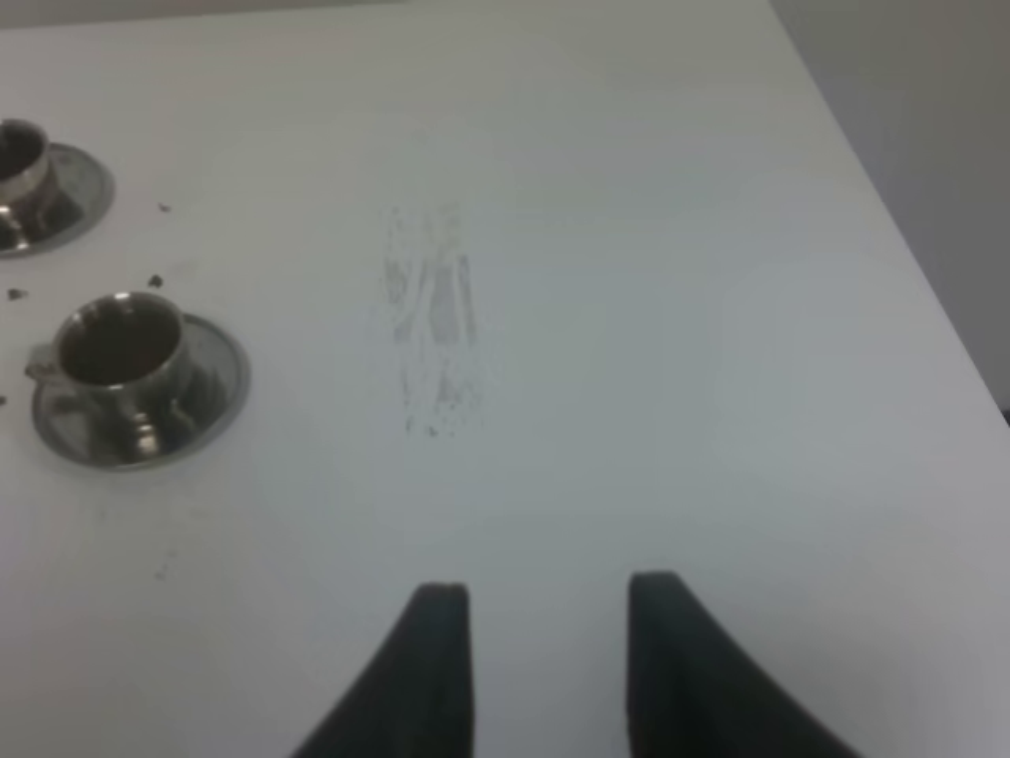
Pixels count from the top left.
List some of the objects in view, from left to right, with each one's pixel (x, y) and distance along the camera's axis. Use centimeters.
- metal saucer: [84, 195], 54.9 cm
- metal cup: [125, 359], 44.7 cm
- metal saucer: [218, 389], 45.7 cm

